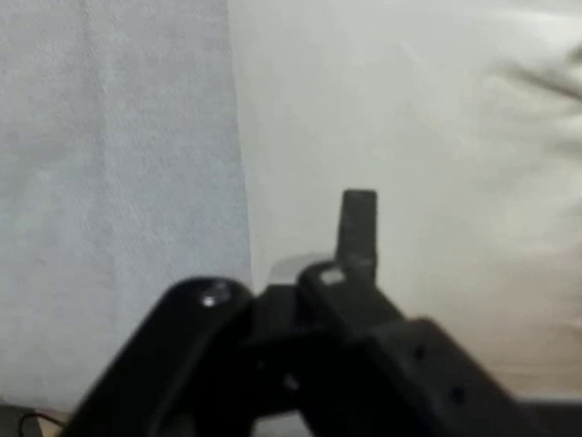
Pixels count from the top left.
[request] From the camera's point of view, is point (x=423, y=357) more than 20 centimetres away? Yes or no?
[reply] no
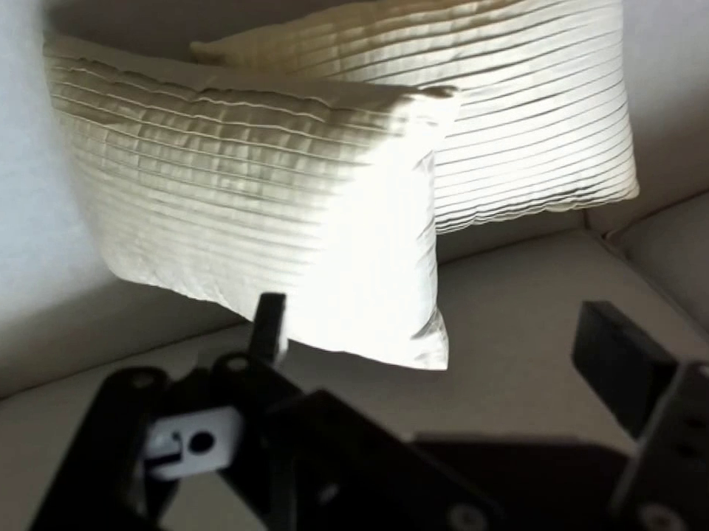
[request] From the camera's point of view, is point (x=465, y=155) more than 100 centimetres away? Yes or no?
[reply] no
